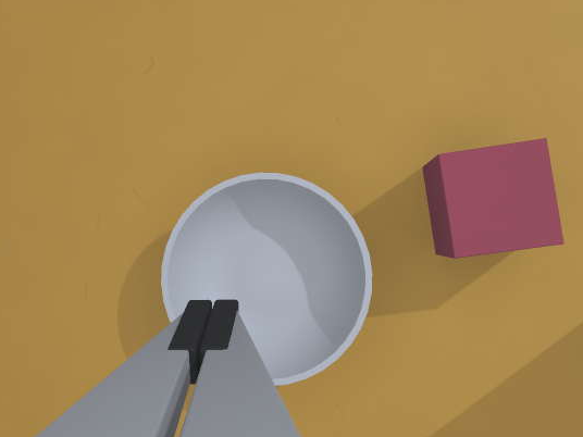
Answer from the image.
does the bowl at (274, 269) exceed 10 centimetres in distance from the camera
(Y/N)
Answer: Y.
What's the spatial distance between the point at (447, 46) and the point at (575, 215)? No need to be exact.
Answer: Best guess: 10 centimetres.
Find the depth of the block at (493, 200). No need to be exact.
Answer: I'd estimate 22 centimetres.
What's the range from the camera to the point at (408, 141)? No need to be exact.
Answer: 26 centimetres.
